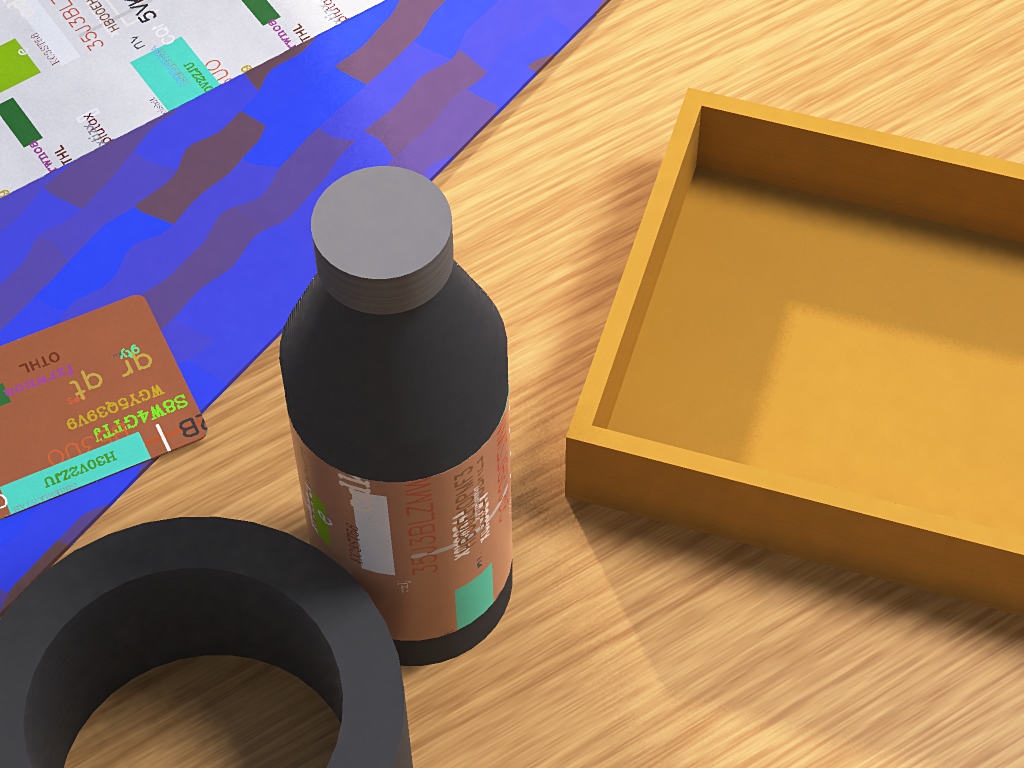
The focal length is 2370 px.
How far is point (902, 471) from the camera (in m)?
0.649
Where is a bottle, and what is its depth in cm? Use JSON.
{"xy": [403, 414], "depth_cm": 52.4}
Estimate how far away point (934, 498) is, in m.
0.644
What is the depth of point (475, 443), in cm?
54.3
